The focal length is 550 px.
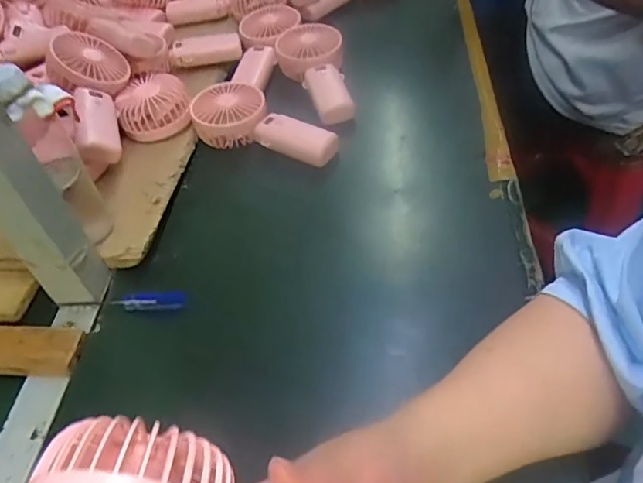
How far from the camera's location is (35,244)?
0.445m

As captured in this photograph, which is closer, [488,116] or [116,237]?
[116,237]

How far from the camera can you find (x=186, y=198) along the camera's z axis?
1.954ft

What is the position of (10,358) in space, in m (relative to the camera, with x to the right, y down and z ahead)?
(-0.262, 0.099, 0.464)

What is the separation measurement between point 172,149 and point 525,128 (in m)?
0.785

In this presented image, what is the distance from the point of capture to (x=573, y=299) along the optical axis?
36.4 cm

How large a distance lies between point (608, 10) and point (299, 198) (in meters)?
0.587

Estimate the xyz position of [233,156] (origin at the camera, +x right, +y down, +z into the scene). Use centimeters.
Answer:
(-10.1, -9.6, 62.6)

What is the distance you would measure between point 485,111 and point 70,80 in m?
0.459

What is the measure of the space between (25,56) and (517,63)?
0.870 metres

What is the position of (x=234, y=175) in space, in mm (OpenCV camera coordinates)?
(-95, -72, 603)

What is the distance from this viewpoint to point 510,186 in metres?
0.542

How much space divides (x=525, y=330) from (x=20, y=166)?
38.2 centimetres

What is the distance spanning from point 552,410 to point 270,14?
661 millimetres

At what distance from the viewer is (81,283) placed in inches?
19.13

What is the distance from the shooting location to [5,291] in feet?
1.722

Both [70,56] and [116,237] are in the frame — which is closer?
[116,237]

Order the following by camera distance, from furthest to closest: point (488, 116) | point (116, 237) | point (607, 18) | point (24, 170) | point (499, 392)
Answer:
point (607, 18) > point (488, 116) > point (116, 237) > point (24, 170) > point (499, 392)

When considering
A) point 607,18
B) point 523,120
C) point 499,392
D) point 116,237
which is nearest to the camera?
point 499,392

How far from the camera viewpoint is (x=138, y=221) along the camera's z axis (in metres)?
0.553

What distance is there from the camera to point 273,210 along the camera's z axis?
0.564m

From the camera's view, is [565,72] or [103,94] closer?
[103,94]

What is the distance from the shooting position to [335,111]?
65.4 cm
